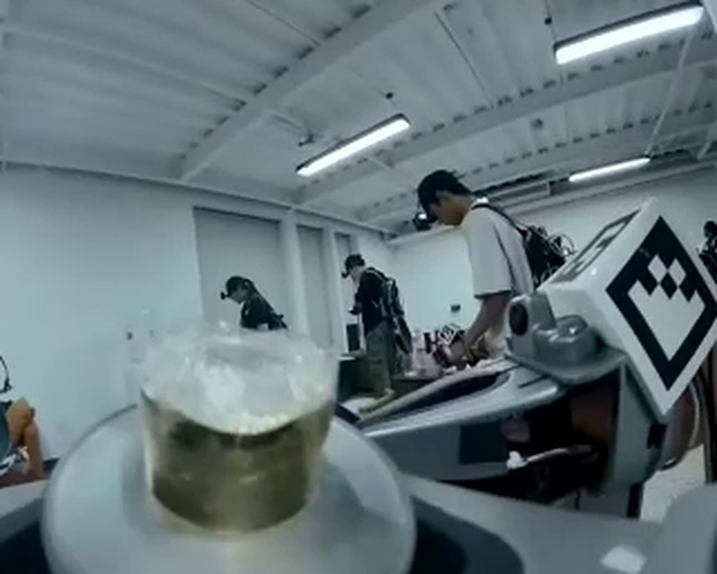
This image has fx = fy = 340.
From the camera, point 358,228 is more distant than point 447,137 by 2.05 metres.
A string stretched from point 358,228 to point 150,126 would measure 3.91 metres.
Compared with point 39,510, point 150,126 is farther from the lens by 2.41 metres.
Point 179,115 and point 313,168 sit about 1.42 metres from each other.
Taking depth into account, point 447,137 and point 81,318 are 4.23 metres apart.
